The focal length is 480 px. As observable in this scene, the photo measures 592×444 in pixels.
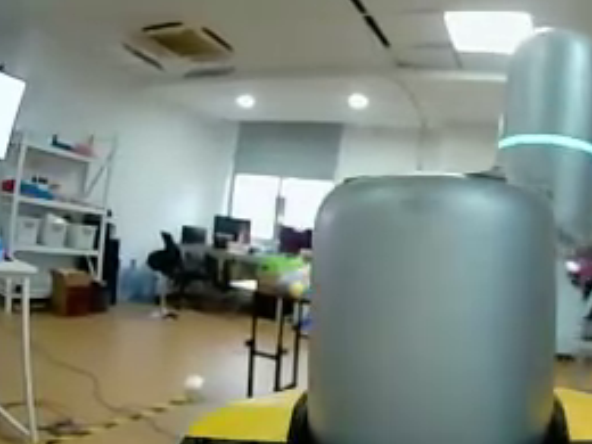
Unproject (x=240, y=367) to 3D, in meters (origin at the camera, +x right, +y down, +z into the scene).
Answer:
(-0.449, 1.056, 3.442)

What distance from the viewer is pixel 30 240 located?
156.79 inches

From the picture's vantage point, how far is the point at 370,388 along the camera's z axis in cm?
8.3

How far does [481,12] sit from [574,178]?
9.888ft

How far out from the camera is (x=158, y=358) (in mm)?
3366

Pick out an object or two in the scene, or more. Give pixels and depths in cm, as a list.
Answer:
- probe (433, 306): 8.0 cm

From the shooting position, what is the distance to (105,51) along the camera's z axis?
455.5 centimetres

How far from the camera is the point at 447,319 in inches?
3.12

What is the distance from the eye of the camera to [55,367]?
2.70m

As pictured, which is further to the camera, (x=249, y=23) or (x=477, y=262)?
(x=249, y=23)

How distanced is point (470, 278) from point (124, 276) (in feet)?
18.27

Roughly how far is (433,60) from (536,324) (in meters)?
4.12

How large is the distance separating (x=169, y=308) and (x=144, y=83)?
98.47 inches

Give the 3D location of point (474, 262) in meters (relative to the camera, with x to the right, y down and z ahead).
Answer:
(0.031, 0.007, 0.079)

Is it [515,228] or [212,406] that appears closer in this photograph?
[515,228]

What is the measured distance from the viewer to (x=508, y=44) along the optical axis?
10.469 ft

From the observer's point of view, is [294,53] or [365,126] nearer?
[294,53]

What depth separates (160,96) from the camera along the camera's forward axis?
17.914ft
